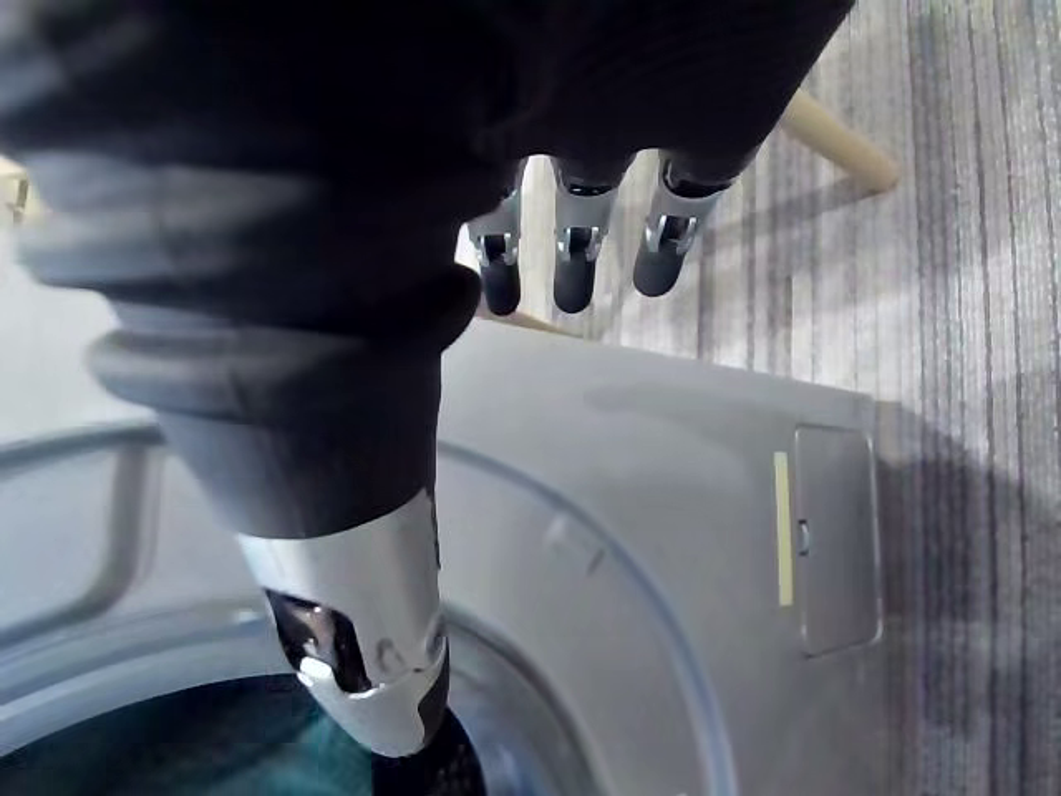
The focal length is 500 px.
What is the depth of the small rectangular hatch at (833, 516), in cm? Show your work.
Physical size ≈ 16.1 cm
Endpoints: (829, 427), (839, 649)
Apparent size = √((839 − 829)² + (649 − 427)²) = 222 px
Distance = focal length × physical size ÷ apparent size = 500 × 16.1 ÷ 222 = 36.3 cm
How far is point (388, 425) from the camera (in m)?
0.060
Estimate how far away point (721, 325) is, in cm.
56.9
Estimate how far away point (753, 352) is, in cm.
52.8
